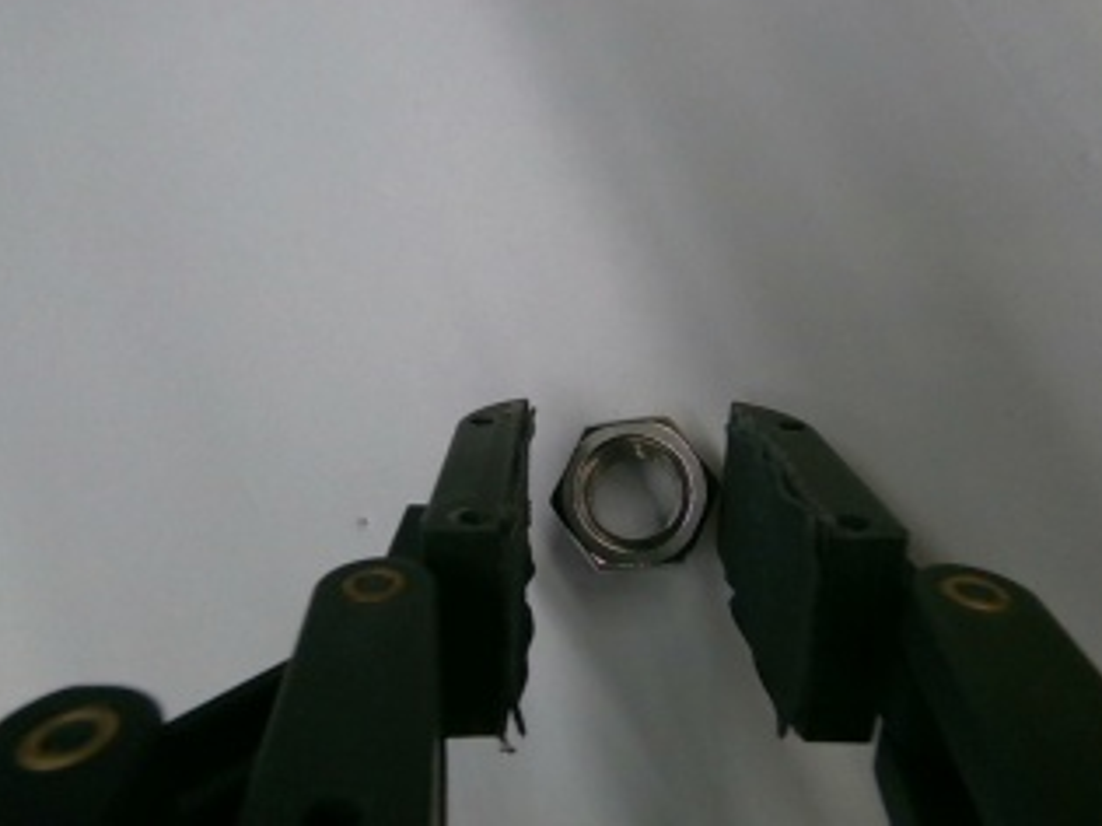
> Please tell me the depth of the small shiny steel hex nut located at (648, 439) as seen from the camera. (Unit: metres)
0.115
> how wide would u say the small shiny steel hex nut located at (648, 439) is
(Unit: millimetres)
22
